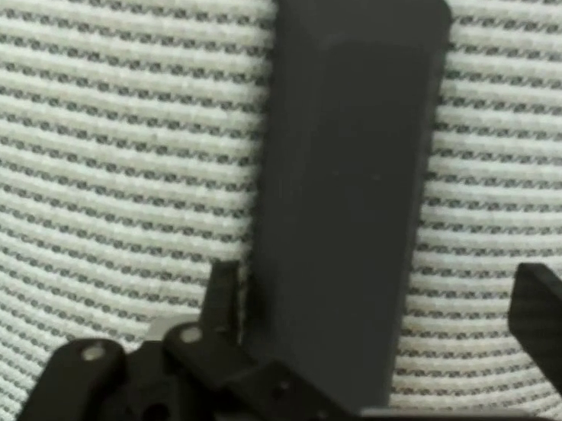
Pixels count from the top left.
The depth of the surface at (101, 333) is 175 mm.
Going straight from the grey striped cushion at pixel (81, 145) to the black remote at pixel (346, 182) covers 77 mm.
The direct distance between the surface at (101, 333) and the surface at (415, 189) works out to 106 mm.
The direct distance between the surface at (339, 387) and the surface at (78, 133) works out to 106 mm.
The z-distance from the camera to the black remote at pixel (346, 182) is 145 mm.
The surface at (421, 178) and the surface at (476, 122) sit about 27 mm from each other.
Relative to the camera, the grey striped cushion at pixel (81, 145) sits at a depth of 162 mm.
